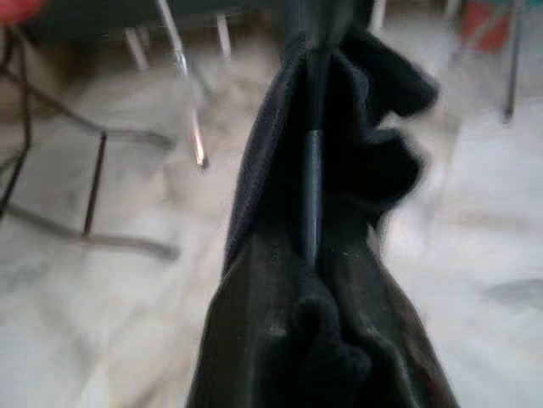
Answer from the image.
<question>Which is farther from the spot the photo was taken from, the surface at (138, 326) or the thin dark bar @ (312, 186)?</question>
<answer>the surface at (138, 326)</answer>
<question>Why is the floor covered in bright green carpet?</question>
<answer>It isn't; it's a pale, marble-looking hard floor.</answer>
<question>Next, the distance between the surface at (183, 328) and the surface at (299, 60).</question>
<answer>833 millimeters</answer>
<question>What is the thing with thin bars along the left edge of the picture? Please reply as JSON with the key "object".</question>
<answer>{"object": "dark metal legs of a piece of furniture, perhaps a chair"}</answer>
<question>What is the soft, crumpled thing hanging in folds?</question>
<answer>A piece of dark cloth</answer>
<question>the depth at the surface at (18, 382)?</question>
<answer>780 millimeters</answer>
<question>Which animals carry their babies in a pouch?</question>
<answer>Marsupials such as kangaroos and koalas carry their babies in a pouch.</answer>
